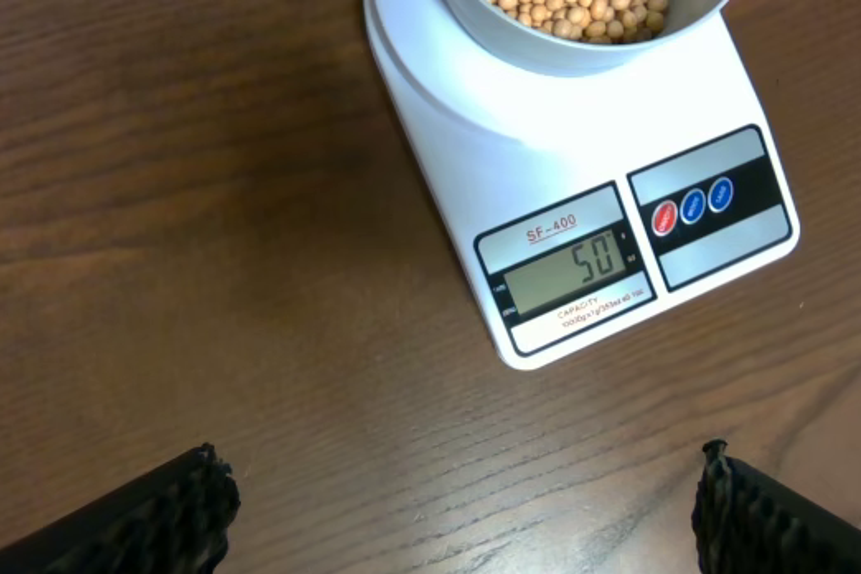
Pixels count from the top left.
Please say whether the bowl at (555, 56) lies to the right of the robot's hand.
Yes
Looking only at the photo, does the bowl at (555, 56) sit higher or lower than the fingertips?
In the photo, the bowl at (555, 56) appears higher than the fingertips.
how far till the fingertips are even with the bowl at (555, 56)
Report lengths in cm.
About 11.9 cm, forward only.
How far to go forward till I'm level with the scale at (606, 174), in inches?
Around 6.2 in to go.
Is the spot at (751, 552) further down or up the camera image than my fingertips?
The spot at (751, 552) is further down in the camera image.
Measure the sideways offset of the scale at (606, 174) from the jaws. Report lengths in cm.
5.9 cm to the right, approximately.
